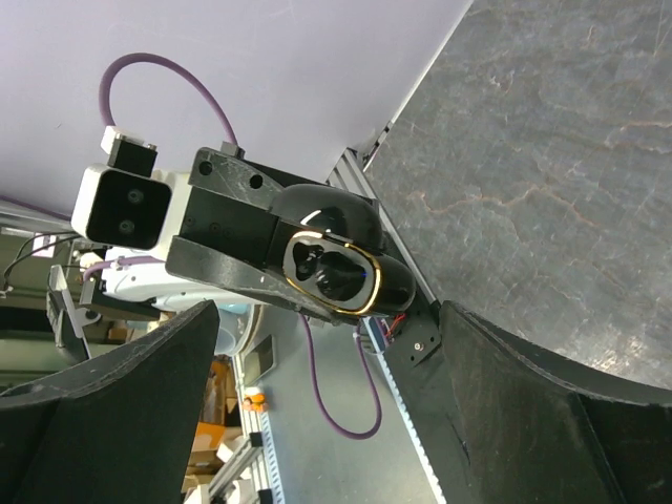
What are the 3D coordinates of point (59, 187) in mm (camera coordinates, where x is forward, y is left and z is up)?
(652, 441, 105)

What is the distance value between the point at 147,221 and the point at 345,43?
1.644ft

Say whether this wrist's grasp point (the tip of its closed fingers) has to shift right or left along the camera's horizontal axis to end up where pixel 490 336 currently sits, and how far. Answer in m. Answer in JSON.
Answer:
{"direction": "right", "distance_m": 0.042}

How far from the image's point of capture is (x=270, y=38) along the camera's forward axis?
585 mm

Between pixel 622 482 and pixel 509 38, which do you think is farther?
pixel 509 38

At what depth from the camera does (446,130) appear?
548mm

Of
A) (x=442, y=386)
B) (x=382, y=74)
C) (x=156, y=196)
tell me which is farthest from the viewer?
(x=382, y=74)

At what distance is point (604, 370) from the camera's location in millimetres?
341

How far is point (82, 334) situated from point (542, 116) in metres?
0.706

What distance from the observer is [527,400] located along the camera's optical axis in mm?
81

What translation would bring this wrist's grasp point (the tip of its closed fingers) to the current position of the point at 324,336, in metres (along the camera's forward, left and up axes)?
(0.544, 0.013, -0.120)

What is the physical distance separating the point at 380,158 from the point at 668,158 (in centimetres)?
39.1

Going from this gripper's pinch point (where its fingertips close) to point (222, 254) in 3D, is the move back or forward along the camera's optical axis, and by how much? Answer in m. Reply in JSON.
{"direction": "forward", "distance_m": 0.062}

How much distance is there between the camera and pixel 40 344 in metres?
4.819

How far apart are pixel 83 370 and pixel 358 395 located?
1.793 feet

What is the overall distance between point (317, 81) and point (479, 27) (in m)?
0.247

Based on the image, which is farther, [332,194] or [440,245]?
[440,245]

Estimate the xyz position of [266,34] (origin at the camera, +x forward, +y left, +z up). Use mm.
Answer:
(580, 97, 311)

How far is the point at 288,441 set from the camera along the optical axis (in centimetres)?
73.3

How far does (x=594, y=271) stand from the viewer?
1.187ft

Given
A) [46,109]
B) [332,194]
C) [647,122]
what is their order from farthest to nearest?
[46,109] > [647,122] > [332,194]

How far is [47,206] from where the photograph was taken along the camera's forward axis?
670 millimetres

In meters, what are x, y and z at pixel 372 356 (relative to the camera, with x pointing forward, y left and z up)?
(0.588, -0.055, -0.148)

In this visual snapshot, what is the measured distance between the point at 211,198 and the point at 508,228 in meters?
0.335

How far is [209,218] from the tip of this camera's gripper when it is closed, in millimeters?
113

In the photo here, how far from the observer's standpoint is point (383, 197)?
63.6cm
